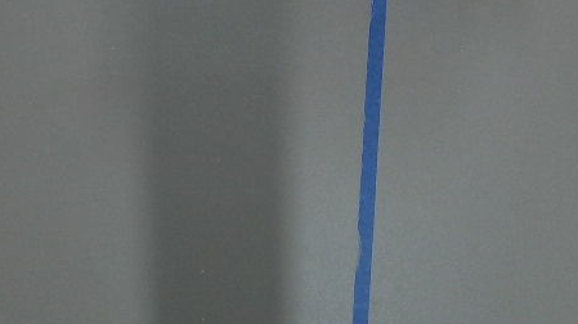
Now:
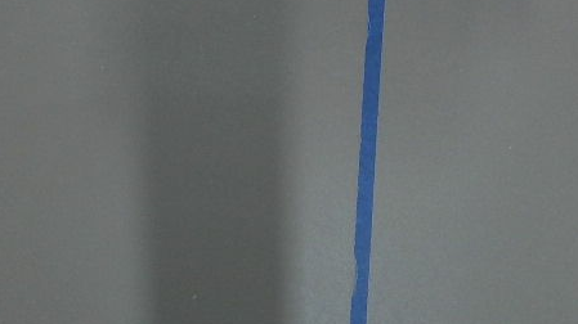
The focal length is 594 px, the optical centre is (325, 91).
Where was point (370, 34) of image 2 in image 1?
[373, 15]
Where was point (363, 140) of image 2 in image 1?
[366, 120]
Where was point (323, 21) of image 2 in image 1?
[328, 3]
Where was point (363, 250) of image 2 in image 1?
[366, 227]
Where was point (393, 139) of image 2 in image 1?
[395, 118]
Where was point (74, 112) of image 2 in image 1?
[82, 92]
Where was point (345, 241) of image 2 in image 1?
[348, 218]
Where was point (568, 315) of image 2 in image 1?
[567, 292]
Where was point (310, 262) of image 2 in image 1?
[314, 240]
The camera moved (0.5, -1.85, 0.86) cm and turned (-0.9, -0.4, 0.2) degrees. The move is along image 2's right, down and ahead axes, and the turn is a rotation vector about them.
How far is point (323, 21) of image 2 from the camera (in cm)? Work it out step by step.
Match in image 1: (328, 3)
Lens distortion: small
Without the rotation = (328, 3) rotated by (0.9, 0.4, -0.2) degrees = (332, -7)
Disparity in y = -7 - 21 = -28 px
Pixels from centre = -7 - 91 = -98 px
Depth = (focal length · move down - pixels from centre · move ahead) / disparity = (594 · (-1.85) - (-98) · 0.86) / (-28) = (-1098.9 - (-84.28)) / (-28) = -1014.62 / (-28) = 36.2 cm
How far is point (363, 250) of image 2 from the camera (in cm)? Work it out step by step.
Match in image 1: (366, 227)
Lens distortion: small
Without the rotation = (366, 227) rotated by (0.9, 0.4, -0.2) degrees = (370, 217)
Disparity in y = 217 - 250 = -33 px
Pixels from centre = 217 - 91 = 126 px
Depth = (focal length · move down - pixels from centre · move ahead) / disparity = (594 · (-1.85) - 126 · 0.86) / (-33) = (-1098.9 - 108.36) / (-33) = -1207.26 / (-33) = 36.6 cm
